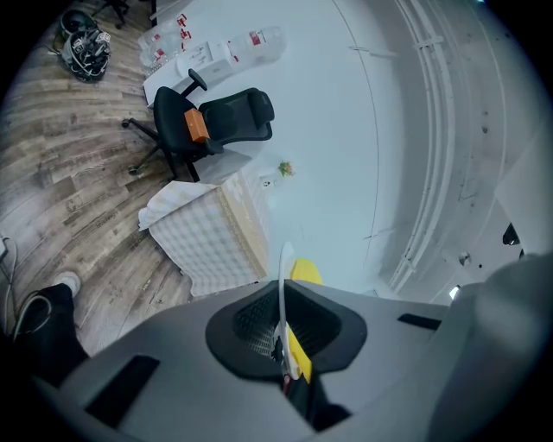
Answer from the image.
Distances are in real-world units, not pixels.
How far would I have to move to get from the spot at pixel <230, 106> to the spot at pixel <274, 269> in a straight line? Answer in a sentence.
A straight line from the spot at pixel <230, 106> to the spot at pixel <274, 269> would be 230.8 cm long.
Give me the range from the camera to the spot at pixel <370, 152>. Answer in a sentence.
The depth of the spot at pixel <370, 152> is 128.2 cm.
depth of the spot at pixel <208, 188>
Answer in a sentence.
The distance between the lens and the spot at pixel <208, 188> is 48.0 cm.
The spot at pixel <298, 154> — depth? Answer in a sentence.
The spot at pixel <298, 154> has a depth from the camera of 130.6 cm.
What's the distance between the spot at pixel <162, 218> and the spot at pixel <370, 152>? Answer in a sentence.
The spot at pixel <370, 152> lies at a distance from the spot at pixel <162, 218> of about 202.1 cm.
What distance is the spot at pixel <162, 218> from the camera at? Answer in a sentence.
The estimated depth of the spot at pixel <162, 218> from the camera is 55.9 cm.
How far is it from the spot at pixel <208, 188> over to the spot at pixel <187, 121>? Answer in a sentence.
The distance separating the spot at pixel <208, 188> and the spot at pixel <187, 121> is roughly 79.8 cm.
